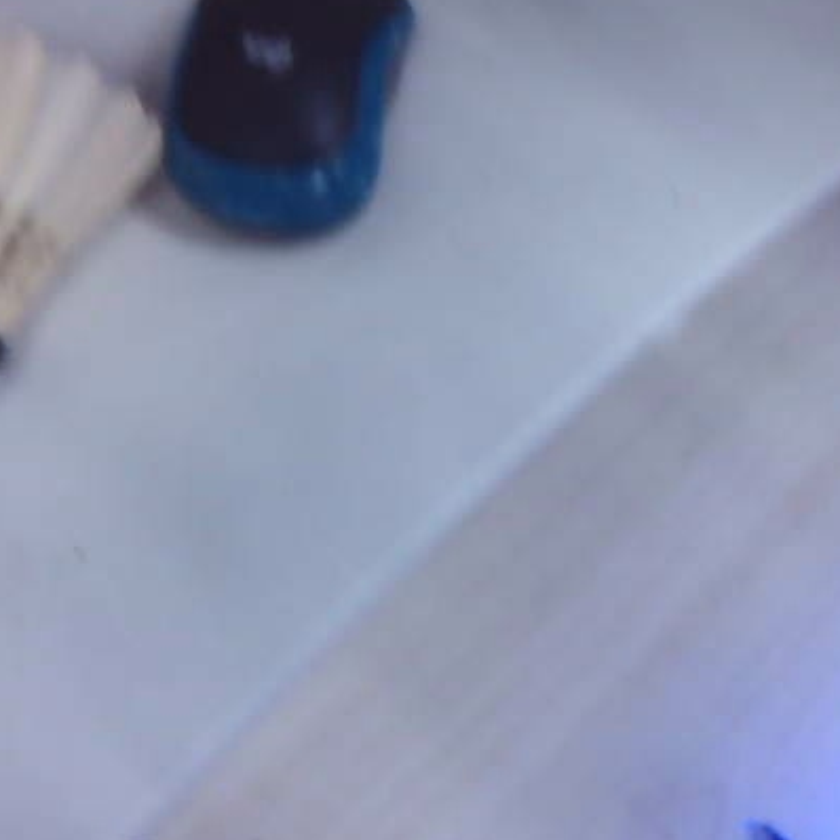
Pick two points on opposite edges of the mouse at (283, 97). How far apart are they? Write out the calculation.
True size ≈ 5.2 cm
Endpoints: (173, 71), (385, 121)
Size in the image = √((385 - 173)² + (121 - 71)²) = 218 px
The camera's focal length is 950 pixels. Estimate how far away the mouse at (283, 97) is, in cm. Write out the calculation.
Distance from the camera = focal length · true size / size in the image = 950 · 5.2 / 218 = 22.7 cm
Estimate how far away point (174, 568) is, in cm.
21.9
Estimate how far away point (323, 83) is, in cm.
23.6
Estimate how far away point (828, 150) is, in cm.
29.2
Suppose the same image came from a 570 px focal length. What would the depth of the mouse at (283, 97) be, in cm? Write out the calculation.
Distance from the camera = focal length · true size / size in the image = 570 · 5.2 / 218 = 13.6 cm
